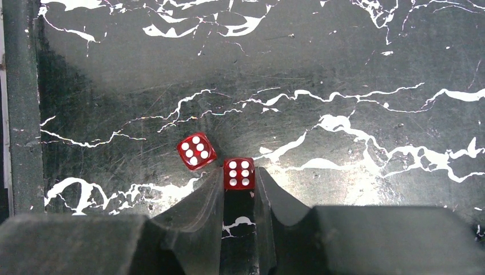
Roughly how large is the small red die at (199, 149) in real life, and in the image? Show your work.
Real size ≈ 1.7 cm
Edge pixels: (182, 159), (210, 143)
Size in the image = √((210 - 182)² + (159 - 143)²) = 32 px
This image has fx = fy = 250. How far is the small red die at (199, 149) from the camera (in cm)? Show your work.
Distance = focal length × real size / size in the image = 250 × 1.7 / 32 = 13.3 cm
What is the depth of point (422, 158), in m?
0.161
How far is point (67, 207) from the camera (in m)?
0.147
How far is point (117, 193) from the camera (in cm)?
14.9
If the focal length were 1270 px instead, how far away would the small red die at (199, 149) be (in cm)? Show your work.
Distance = focal length × real size / size in the image = 1270 × 1.7 / 32 = 67.5 cm
